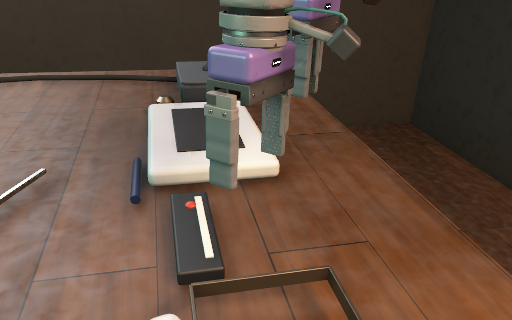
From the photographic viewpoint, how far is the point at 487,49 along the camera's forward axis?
236.6 centimetres

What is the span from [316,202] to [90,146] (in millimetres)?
456

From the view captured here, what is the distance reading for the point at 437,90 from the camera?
2.816 meters

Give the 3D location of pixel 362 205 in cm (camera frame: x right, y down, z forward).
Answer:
(16.6, 7.1, 65.6)

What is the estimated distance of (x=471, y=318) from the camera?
17.90 inches

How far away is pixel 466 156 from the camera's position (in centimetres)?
259.0

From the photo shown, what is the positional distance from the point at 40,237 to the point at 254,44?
0.392 metres

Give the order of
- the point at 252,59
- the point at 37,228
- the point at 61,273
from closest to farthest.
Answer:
1. the point at 252,59
2. the point at 61,273
3. the point at 37,228

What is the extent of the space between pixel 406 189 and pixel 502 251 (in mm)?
1380

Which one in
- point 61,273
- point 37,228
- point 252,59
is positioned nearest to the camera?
point 252,59

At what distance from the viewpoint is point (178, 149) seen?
0.727 meters

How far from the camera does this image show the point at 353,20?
271.1 cm

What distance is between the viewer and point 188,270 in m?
0.480

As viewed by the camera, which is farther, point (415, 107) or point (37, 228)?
point (415, 107)

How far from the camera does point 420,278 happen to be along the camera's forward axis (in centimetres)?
50.9

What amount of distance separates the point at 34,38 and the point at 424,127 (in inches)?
100.29

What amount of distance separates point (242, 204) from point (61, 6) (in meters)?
2.164

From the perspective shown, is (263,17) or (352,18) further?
(352,18)

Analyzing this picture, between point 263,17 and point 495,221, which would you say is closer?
point 263,17

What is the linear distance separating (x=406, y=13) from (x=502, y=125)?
0.974m

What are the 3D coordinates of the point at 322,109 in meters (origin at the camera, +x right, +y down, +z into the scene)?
(0.168, -0.127, 1.063)

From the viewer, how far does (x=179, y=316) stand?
444 mm

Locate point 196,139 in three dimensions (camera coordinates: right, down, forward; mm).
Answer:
(-108, -37, 769)
